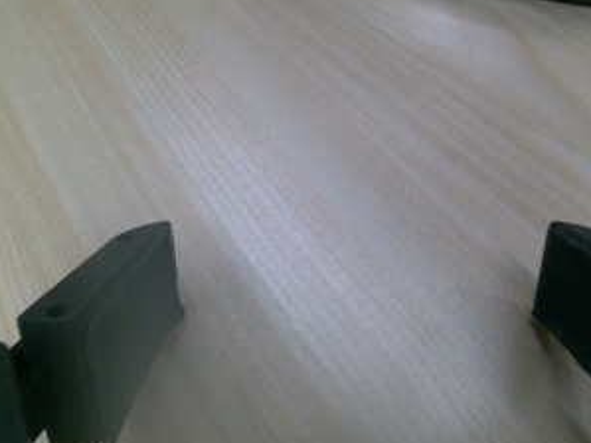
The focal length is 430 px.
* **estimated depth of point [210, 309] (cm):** 13.4
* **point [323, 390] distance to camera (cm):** 12.0
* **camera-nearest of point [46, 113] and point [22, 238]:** point [22, 238]
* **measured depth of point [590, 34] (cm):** 19.8
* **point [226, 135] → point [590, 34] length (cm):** 18.0
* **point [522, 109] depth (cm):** 17.4
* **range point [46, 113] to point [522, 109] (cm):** 19.8
